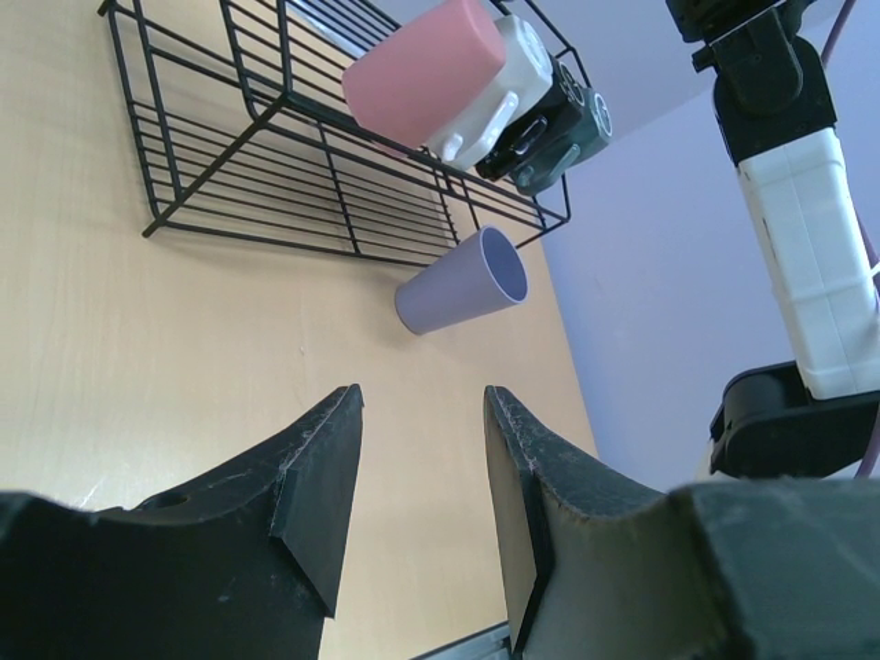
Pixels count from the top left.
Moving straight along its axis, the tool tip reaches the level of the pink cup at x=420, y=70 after 28.9 centimeters.
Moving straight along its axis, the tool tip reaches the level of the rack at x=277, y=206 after 32.3 centimeters.
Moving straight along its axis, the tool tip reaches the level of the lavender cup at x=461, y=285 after 29.6 centimeters.
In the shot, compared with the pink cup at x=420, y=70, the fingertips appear lower.
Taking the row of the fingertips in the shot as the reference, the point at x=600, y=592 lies below it.
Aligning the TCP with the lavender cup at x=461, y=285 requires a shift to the right.
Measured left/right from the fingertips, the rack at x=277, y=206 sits 14.6 centimeters to the left.
